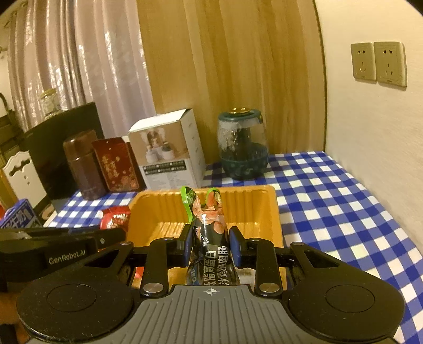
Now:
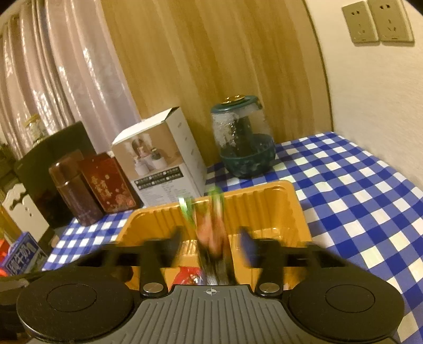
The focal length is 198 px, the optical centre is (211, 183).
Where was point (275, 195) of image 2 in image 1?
[260, 196]
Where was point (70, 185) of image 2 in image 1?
[81, 161]
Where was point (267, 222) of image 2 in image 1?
[250, 217]
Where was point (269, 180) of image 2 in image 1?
[258, 184]
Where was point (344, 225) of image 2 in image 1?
[314, 230]
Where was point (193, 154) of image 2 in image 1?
[197, 152]
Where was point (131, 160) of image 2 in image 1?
[144, 148]
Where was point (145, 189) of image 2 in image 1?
[151, 175]
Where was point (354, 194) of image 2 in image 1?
[328, 207]
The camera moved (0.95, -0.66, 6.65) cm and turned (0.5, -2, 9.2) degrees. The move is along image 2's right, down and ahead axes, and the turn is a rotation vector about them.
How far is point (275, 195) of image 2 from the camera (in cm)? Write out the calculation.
In image 1: (260, 196)
Lens distortion: small
Corrected for the turn = (260, 196) rotated by (-0.5, 2, -9.2) degrees = (269, 189)
Disparity in x = 269 - 275 = -6 px, too small to triangulate
Depth by eye: about 27.2 cm
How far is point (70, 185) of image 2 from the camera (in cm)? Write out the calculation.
In image 1: (81, 161)
Lens distortion: too large to triangulate
Depth by eye: about 42.2 cm
